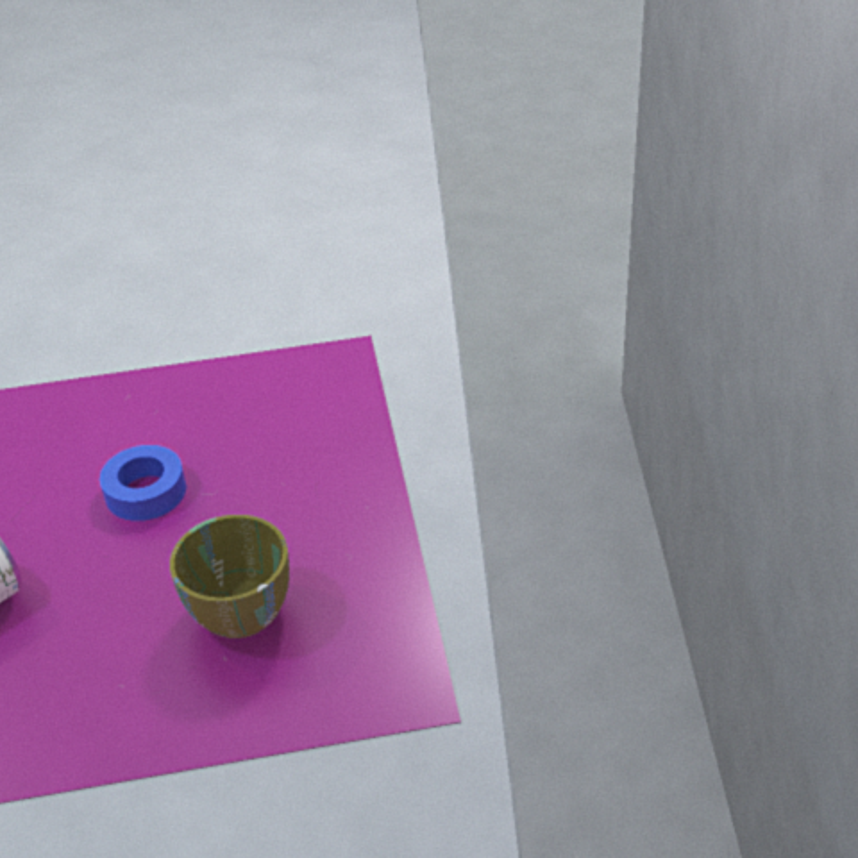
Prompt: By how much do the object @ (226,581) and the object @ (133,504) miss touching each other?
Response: 7 cm

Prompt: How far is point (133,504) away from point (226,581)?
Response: 9 cm

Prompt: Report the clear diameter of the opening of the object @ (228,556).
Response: 7 cm

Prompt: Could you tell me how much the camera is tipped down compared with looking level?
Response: 41 degrees

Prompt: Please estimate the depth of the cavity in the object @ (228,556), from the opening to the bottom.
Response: 5 cm

